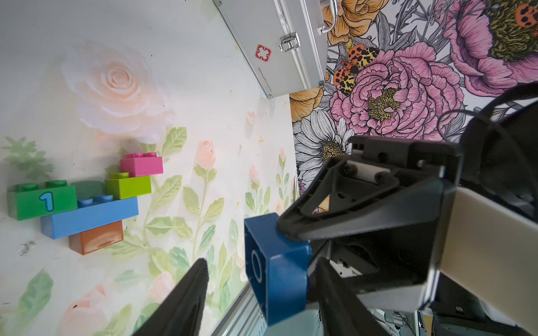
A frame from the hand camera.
| nearer to lens (the lego at pixel x=99, y=211 / the pink brick at pixel x=139, y=163) | lego |
| straight-line distance the pink brick at pixel x=139, y=163 to the green brick at pixel x=126, y=187 (cm) | 2.6 |
| gripper opening for the green brick at pixel x=126, y=187 (cm) | 2.5 |
| the pink brick at pixel x=139, y=163 width, estimated (cm) | 2.5 |
